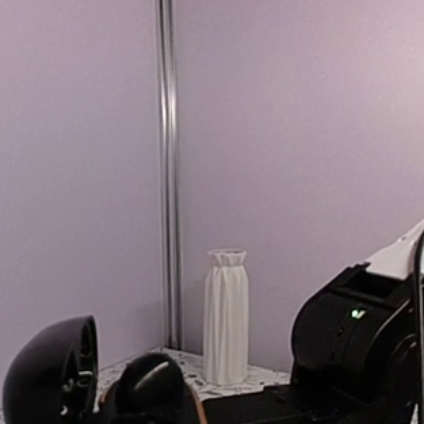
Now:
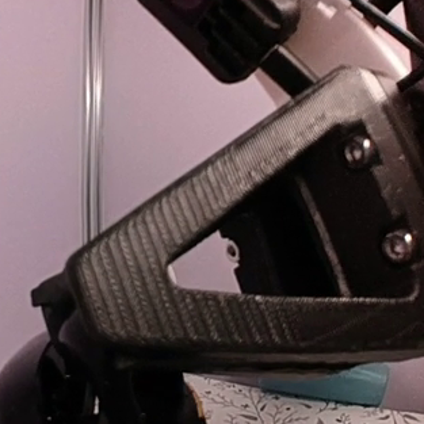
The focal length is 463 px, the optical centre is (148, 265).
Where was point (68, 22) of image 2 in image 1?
[143, 47]
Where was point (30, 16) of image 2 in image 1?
[108, 44]
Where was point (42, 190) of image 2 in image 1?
[126, 200]
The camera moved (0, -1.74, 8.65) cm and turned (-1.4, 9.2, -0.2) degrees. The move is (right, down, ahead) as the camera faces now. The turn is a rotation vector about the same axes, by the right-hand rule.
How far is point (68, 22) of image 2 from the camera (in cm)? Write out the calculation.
Match in image 1: (143, 47)
Lens distortion: too large to triangulate
Depth by eye ≈ 82.4 cm
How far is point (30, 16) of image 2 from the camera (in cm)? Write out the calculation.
Match in image 1: (108, 44)
Lens distortion: too large to triangulate
Depth by eye ≈ 73.4 cm
